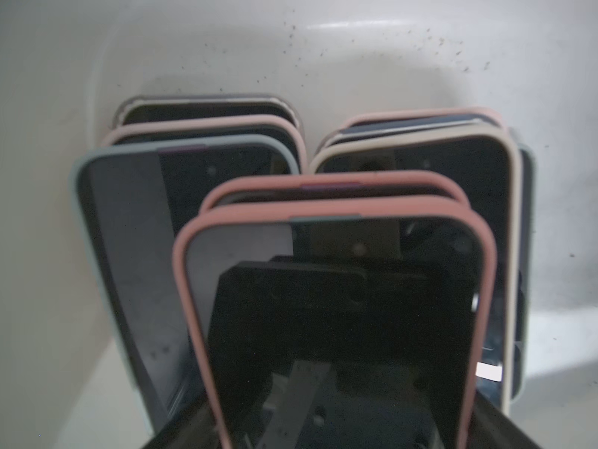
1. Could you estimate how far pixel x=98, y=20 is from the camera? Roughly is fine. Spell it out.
Twelve centimetres
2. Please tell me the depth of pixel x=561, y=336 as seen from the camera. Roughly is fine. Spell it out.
Fifteen centimetres
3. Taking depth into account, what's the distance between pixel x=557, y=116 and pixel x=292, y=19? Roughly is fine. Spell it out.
Fifteen centimetres
